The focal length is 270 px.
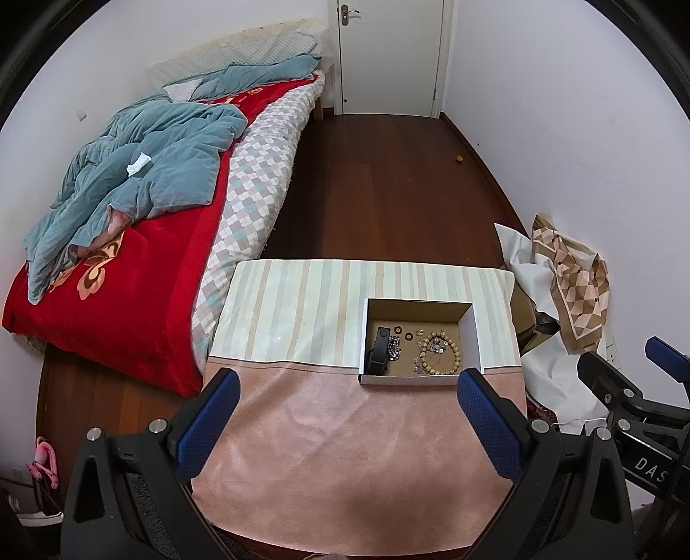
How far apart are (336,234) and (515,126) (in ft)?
3.679

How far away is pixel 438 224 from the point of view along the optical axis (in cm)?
121.7

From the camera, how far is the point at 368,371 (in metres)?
0.404

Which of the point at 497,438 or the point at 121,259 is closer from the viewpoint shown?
the point at 497,438

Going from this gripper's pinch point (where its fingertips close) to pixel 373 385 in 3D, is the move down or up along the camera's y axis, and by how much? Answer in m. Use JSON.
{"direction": "down", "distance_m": 0.114}

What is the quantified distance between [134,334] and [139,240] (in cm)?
26.7

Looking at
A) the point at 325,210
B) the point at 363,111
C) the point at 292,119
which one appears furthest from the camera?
the point at 363,111

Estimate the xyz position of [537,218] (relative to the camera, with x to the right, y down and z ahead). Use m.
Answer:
(0.770, -0.302, 0.837)

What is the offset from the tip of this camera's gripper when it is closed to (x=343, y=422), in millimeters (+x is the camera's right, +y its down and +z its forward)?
(-5, 166, 245)

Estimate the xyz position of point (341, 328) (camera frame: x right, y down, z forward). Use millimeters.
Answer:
(-10, 62, 456)

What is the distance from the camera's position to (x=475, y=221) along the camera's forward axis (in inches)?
48.47

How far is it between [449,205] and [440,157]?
0.534 meters

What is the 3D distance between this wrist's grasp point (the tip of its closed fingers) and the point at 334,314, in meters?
0.338

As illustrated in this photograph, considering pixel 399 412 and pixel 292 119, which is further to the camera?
pixel 292 119

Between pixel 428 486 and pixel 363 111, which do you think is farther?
pixel 363 111

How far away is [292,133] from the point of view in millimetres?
901

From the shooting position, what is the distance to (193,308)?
43.6cm

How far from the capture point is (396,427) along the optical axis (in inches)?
14.49

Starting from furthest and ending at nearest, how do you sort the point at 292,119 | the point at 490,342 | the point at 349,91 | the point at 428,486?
1. the point at 349,91
2. the point at 292,119
3. the point at 490,342
4. the point at 428,486

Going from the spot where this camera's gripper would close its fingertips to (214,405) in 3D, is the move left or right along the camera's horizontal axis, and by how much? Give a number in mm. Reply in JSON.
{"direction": "left", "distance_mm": 50}

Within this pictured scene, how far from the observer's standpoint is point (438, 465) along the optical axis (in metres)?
0.330

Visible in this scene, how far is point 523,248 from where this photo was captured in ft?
2.758

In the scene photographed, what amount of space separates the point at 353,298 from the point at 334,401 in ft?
0.616

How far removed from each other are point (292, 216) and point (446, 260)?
764mm

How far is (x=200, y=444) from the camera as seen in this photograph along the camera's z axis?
70 mm

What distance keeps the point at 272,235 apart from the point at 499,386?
1.103m

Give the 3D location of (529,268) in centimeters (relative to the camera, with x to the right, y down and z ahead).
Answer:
(64.3, -8.7, 76.9)
